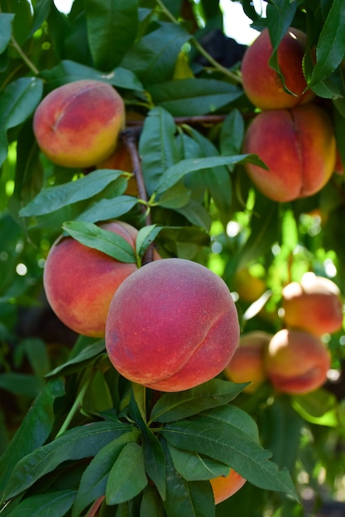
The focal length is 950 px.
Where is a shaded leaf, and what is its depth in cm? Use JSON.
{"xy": [69, 192], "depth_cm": 66.8}
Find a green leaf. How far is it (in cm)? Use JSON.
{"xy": [230, 452], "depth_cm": 54.2}
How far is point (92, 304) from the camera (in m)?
0.61
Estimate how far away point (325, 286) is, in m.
0.97
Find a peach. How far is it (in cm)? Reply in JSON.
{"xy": [171, 324], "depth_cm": 53.9}
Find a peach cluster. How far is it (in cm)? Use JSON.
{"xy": [286, 121], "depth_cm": 73.9}
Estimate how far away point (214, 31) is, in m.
0.99
